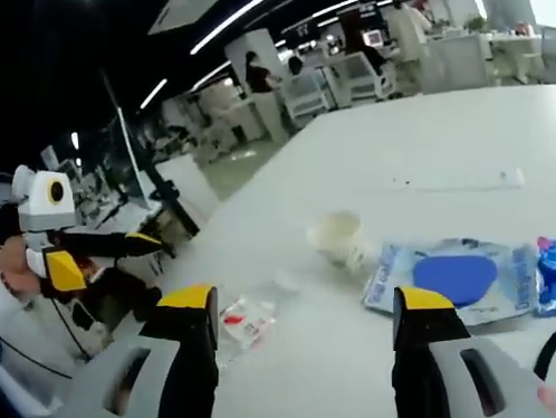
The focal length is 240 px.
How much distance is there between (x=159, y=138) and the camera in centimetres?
460.4

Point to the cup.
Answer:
(337, 237)

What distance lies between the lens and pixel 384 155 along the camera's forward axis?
0.521 m

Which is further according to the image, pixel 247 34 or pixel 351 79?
pixel 247 34

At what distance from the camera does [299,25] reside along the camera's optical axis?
8.537 ft

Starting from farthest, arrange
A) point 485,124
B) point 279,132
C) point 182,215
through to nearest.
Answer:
1. point 279,132
2. point 182,215
3. point 485,124

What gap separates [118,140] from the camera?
0.482m

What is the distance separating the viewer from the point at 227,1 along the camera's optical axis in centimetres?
285.1

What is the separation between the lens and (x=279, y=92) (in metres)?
3.086

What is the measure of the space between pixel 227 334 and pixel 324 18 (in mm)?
5761

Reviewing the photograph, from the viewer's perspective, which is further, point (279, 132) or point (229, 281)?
point (279, 132)

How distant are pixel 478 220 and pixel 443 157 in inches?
8.05

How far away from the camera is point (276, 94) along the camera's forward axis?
3.155m

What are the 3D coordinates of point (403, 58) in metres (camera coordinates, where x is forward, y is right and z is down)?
(1.905, 1.344, -1.609)

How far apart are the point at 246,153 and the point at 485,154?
3.783 m

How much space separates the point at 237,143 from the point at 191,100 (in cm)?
159.6

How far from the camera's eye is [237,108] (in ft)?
13.530

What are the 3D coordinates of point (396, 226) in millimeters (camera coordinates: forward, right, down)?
(342, 188, 31)
